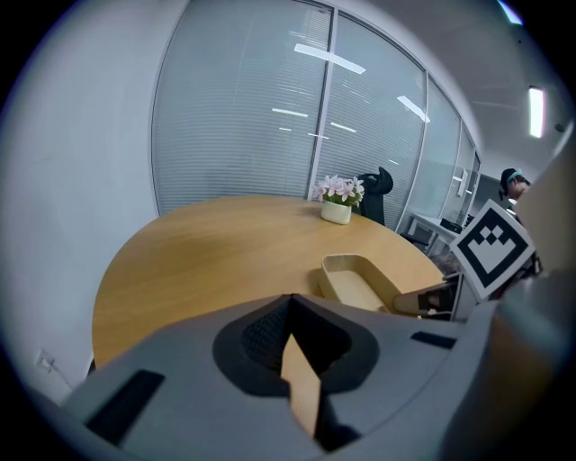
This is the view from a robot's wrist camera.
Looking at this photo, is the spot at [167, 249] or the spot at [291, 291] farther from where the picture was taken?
The spot at [167, 249].

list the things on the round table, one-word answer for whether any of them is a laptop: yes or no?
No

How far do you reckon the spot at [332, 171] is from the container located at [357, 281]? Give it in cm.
Approximately 80.5 centimetres.

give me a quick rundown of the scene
A gripper is facing a wooden table in an office-like room, with a potted bunch of pale flowers and a shallow tray on the table. Behind it are glass panels with blinds, and a black chair sits by the table. A black and white square marker is on the right, with a person partly visible beyond it.

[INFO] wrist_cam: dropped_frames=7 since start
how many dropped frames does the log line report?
7 frames

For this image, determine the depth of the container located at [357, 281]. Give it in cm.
Approximately 23.9 centimetres.

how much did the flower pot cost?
Can't tell from the photo

